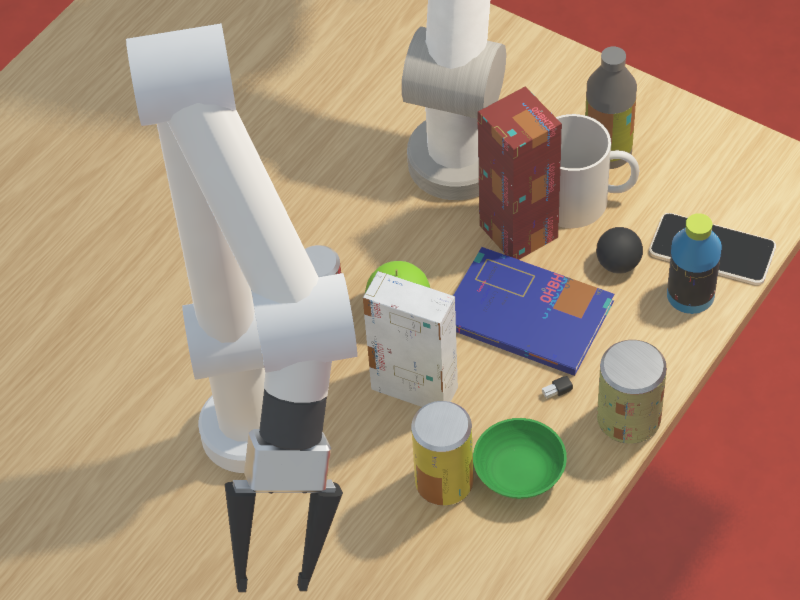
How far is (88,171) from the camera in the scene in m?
2.631

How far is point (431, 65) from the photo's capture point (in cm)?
243.5

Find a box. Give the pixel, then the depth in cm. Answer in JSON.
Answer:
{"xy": [519, 173], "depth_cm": 238.4}

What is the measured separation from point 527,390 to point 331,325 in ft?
1.707

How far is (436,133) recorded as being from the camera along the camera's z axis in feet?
8.277

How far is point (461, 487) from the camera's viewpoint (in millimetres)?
2289

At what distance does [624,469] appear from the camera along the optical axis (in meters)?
2.332

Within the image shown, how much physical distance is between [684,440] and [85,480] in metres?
1.350

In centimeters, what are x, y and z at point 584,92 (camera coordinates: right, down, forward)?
(24.1, -27.1, 267.6)

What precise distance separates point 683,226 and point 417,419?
491mm

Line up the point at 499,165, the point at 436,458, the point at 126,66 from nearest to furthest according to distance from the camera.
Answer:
the point at 436,458 < the point at 499,165 < the point at 126,66

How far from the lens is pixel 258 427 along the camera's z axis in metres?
2.321

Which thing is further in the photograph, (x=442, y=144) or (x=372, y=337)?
(x=442, y=144)

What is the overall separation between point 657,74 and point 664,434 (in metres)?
1.656

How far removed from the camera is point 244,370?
2.212 meters

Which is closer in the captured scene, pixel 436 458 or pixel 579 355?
pixel 436 458

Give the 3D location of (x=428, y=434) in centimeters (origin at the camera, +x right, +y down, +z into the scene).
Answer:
(3.1, 14.6, 222.6)

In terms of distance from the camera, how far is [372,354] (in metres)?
2.349
